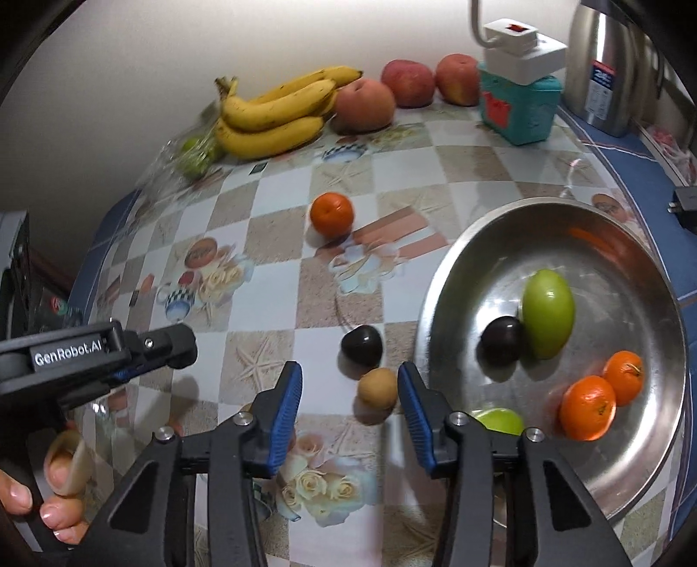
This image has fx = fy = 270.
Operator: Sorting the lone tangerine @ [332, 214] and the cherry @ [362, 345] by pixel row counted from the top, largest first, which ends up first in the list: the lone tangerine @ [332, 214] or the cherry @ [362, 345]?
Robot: the cherry
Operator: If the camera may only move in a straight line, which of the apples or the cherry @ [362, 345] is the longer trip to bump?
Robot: the apples
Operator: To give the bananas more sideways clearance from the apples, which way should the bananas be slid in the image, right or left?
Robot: left
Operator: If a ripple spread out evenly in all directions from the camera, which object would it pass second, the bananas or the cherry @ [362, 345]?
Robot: the bananas
